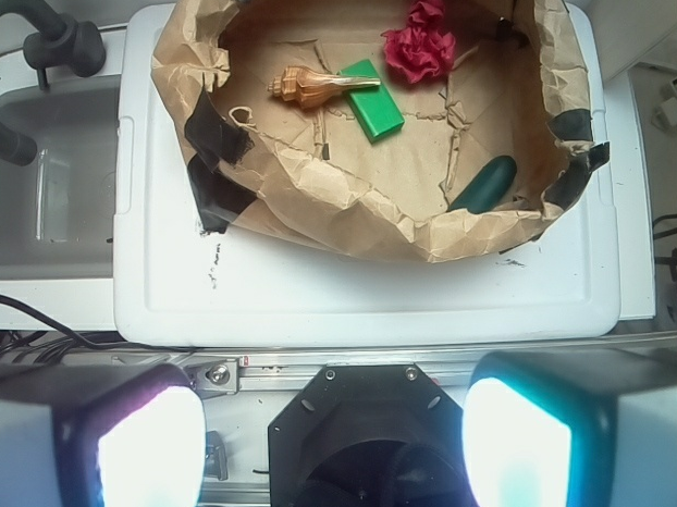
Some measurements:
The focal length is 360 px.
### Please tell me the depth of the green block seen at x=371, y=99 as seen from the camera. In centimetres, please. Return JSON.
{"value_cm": 29.3}

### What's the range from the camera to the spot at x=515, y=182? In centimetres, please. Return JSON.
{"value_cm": 28.9}

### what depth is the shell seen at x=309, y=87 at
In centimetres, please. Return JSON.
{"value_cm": 28.4}

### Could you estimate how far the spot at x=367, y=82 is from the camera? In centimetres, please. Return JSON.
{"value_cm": 28.8}

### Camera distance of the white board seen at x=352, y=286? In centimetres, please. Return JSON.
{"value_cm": 29.5}

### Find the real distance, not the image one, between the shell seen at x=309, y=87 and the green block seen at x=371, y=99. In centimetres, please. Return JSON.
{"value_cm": 5.1}

